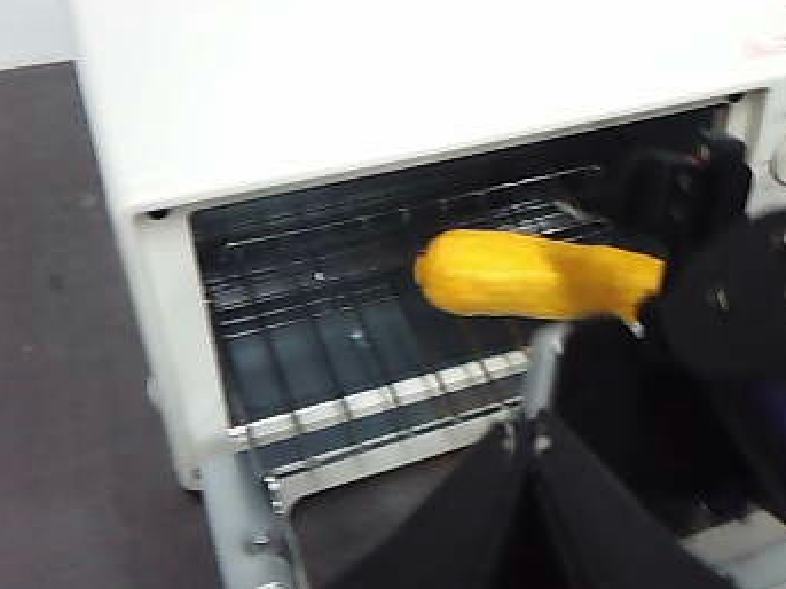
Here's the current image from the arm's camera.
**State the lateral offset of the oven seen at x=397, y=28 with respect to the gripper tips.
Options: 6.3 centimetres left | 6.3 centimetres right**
6.3 centimetres left

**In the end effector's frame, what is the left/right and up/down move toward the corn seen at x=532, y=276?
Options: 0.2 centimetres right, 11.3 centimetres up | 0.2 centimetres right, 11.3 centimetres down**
0.2 centimetres right, 11.3 centimetres down

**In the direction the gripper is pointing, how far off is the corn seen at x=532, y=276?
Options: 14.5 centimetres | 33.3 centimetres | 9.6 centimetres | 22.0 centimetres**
33.3 centimetres

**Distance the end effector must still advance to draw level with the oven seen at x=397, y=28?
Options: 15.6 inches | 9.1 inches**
15.6 inches

